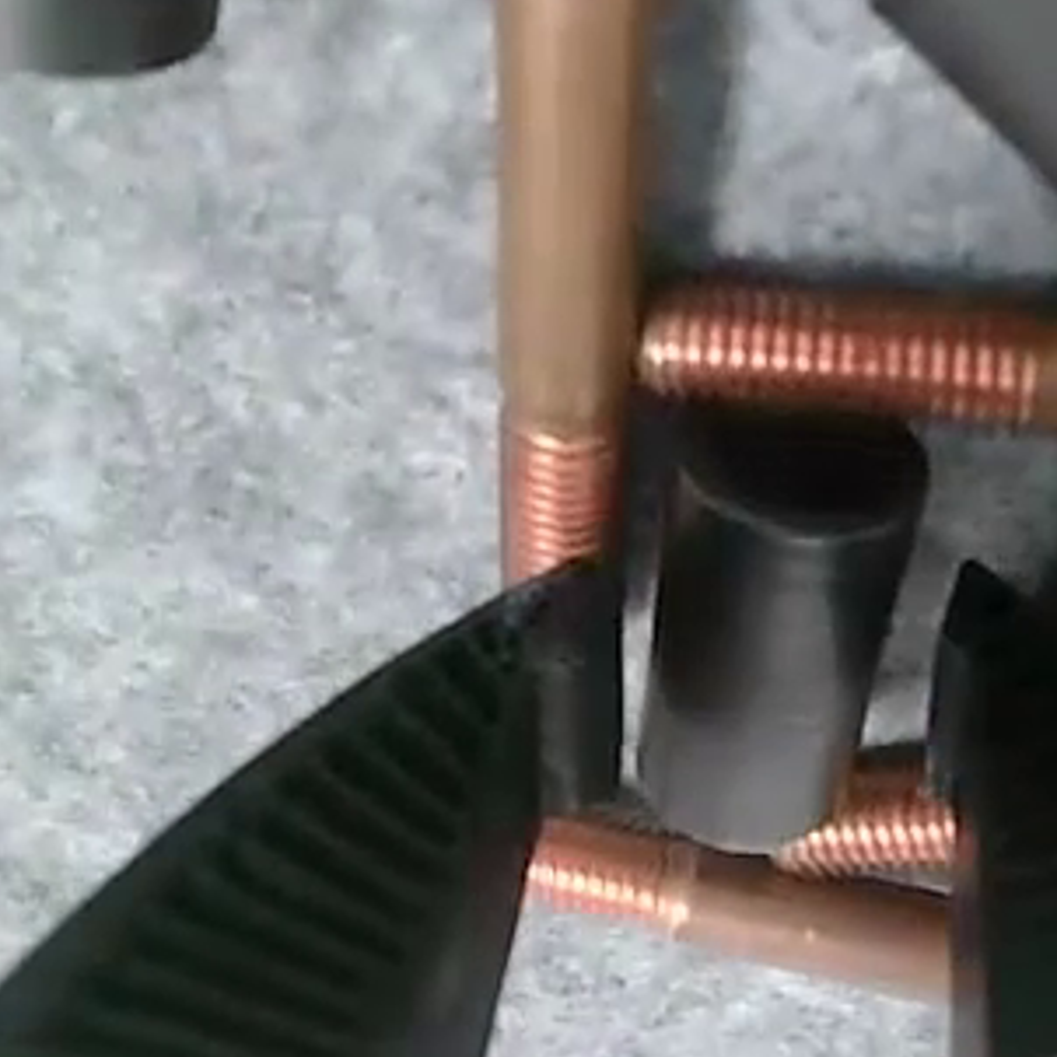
The true width of the short black sleeve at (782, 628) is 17 mm.
The range from the camera to the short black sleeve at (782, 628) is 107 mm.
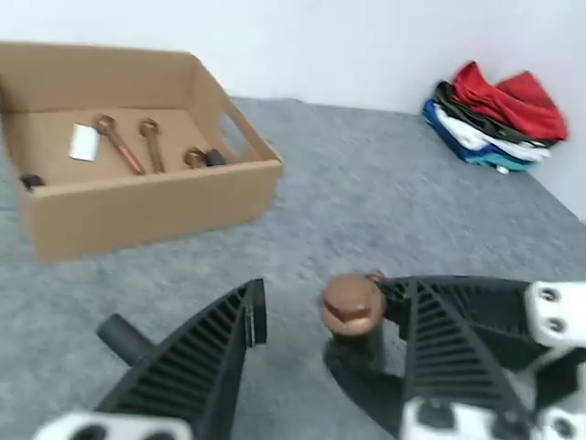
The true width of the copper bolt at (351, 302) is 21 mm.
The range from the camera to the copper bolt at (351, 302) is 125 mm.
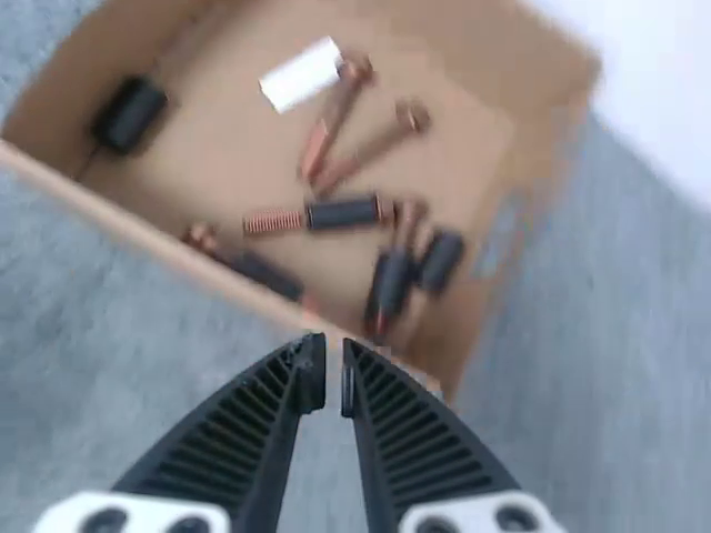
The true width of the white tag at (300, 76) is 23 mm.
The range from the camera to the white tag at (300, 76) is 269 mm.
